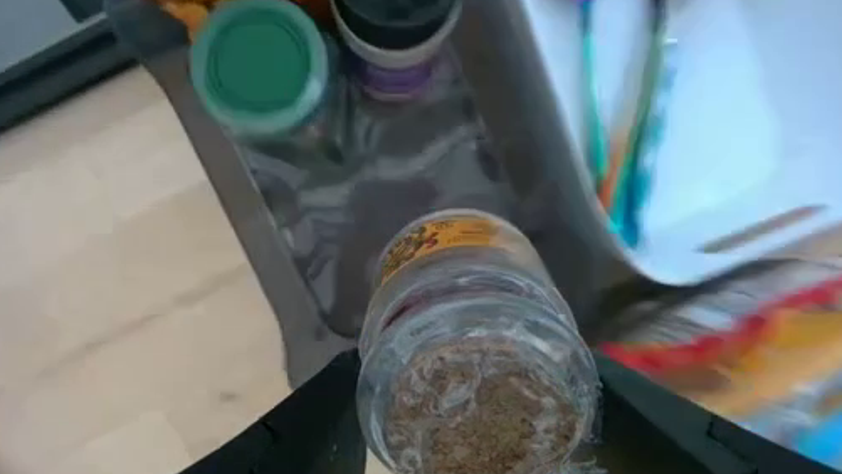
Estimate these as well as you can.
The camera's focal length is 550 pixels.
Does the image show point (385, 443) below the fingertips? Yes
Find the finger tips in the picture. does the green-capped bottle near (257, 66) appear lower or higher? Higher
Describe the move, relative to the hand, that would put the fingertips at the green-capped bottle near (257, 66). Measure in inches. Left by 2.4 inches, then up by 2.3 inches, then forward by 3.6 inches
